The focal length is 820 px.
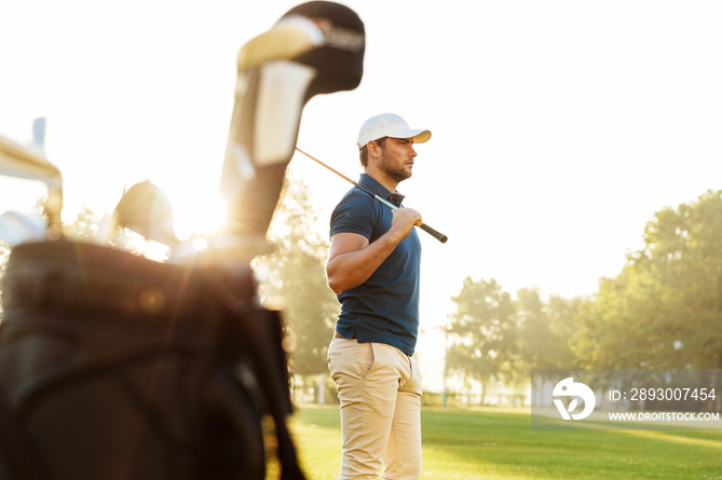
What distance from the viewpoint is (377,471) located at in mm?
4076

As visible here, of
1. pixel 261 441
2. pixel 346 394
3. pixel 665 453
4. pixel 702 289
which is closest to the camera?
pixel 261 441

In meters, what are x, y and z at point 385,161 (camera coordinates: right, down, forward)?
(0.14, -0.45, 4.70)

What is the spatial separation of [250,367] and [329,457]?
13.5 metres

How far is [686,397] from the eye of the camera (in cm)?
5715

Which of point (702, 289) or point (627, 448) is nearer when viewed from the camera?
point (627, 448)

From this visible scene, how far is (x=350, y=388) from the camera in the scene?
4159 mm

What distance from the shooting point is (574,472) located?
504 inches

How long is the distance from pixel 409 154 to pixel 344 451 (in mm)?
1723

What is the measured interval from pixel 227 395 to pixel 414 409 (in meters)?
3.93

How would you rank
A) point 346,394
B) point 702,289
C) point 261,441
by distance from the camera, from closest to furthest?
1. point 261,441
2. point 346,394
3. point 702,289

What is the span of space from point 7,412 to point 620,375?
63.0m

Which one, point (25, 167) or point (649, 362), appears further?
point (649, 362)

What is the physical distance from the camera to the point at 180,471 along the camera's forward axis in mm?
701

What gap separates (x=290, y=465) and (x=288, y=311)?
0.46 ft

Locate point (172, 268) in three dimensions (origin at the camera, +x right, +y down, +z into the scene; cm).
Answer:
(-17, 2, 72)

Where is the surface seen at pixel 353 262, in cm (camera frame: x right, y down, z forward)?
(-4, 11, 392)

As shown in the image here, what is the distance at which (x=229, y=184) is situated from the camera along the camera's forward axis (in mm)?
754

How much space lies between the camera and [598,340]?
211ft

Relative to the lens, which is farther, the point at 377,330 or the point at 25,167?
the point at 377,330

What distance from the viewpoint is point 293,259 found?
3.60 ft

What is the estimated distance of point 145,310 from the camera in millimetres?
724

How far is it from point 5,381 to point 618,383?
210 feet
